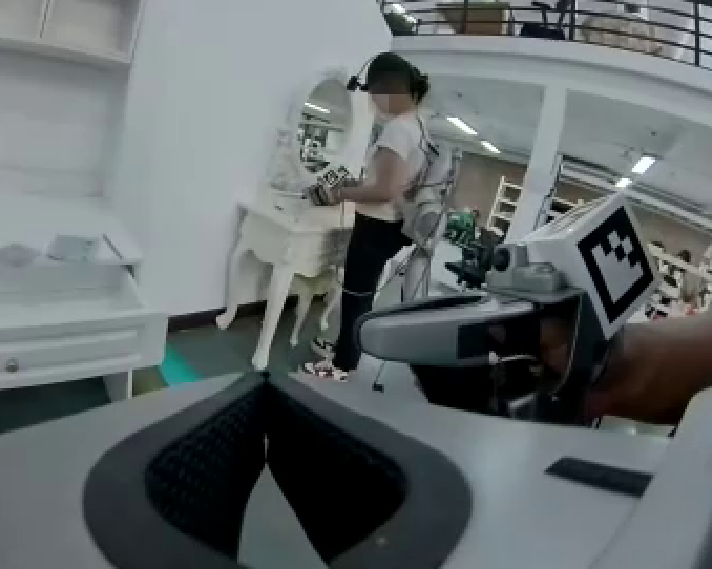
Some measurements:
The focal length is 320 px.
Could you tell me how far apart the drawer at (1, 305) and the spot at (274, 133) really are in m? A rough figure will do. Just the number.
1.4
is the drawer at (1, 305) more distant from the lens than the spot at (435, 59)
no
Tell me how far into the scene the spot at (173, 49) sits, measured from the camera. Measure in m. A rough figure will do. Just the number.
0.9
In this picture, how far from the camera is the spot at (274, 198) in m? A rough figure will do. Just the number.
1.6
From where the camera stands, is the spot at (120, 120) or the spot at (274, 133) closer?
spot at (120, 120)
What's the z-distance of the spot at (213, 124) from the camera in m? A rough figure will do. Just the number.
1.2
